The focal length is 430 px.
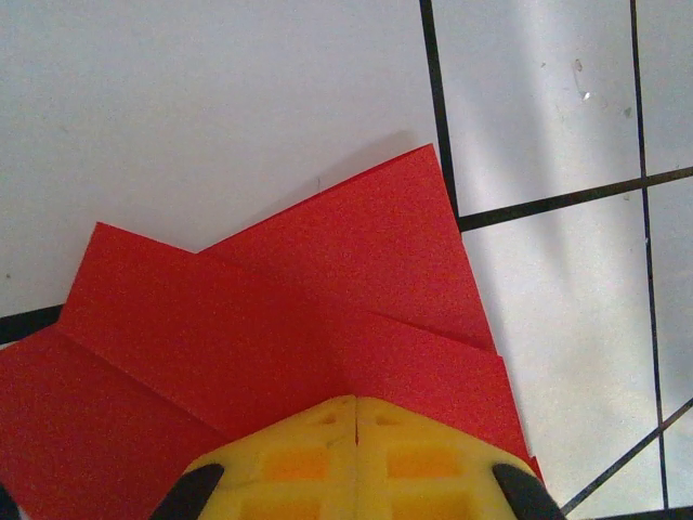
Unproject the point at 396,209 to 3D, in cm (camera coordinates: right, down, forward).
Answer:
(1.2, -1.2, 9.7)

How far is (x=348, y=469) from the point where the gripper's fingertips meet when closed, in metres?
0.031

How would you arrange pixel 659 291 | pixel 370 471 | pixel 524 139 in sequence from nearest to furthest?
pixel 370 471 < pixel 524 139 < pixel 659 291

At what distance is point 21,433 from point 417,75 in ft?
0.340

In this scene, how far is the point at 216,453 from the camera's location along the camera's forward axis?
0.226 feet

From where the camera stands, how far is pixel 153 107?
2.87 inches

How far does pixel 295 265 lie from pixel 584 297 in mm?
107

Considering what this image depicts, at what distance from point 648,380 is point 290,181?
16.5 cm

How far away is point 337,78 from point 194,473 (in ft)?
0.258

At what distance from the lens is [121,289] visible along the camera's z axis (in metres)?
0.068

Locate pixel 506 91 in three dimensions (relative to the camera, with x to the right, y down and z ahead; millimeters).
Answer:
(45, -47, 118)

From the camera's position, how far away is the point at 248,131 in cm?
8.2

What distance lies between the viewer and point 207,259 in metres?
0.074

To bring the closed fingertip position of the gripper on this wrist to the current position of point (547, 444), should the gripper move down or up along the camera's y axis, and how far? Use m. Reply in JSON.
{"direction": "down", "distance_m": 0.023}

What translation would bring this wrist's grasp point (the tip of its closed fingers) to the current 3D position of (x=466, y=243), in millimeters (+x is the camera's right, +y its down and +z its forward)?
(30, -39, 19)

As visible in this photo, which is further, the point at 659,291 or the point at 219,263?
the point at 659,291

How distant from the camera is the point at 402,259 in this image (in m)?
0.098

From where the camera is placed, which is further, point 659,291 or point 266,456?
point 659,291

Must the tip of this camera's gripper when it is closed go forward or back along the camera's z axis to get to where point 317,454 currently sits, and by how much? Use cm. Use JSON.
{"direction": "back", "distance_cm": 2.2}

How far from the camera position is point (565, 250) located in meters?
0.135

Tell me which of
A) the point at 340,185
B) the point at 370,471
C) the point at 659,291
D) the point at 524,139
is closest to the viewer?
the point at 370,471

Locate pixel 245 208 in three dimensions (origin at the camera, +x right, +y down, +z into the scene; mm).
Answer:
(-19, -10, 82)

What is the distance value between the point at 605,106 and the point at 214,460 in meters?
0.158

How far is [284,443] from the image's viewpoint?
0.072 m

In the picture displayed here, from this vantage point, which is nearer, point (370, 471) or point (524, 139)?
point (370, 471)

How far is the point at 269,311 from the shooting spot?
0.079 m

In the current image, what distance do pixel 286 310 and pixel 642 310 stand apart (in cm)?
14.9
